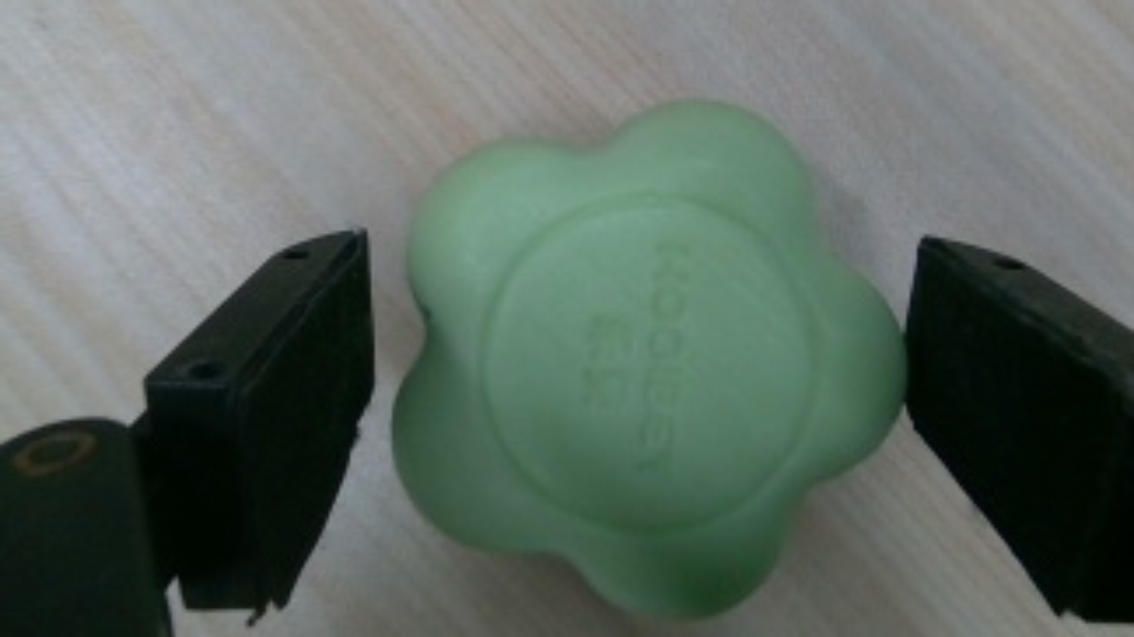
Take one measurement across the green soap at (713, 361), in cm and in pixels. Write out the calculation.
Actual size: about 5.7 cm
Endpoints: (429, 334), (903, 380)
Size in the image = sqrt((903 - 429)^2 + (380 - 334)^2) = 476 px
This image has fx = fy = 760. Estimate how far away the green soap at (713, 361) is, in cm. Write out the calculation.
Distance = focal length * actual size / size in the image = 760 * 5.7 / 476 = 9.1 cm
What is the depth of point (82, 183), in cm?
12.1
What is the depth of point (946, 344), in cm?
8.5
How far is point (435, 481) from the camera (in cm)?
9.0
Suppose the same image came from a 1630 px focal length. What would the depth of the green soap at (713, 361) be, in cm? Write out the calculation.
Distance = focal length * actual size / size in the image = 1630 * 5.7 / 476 = 19.5 cm
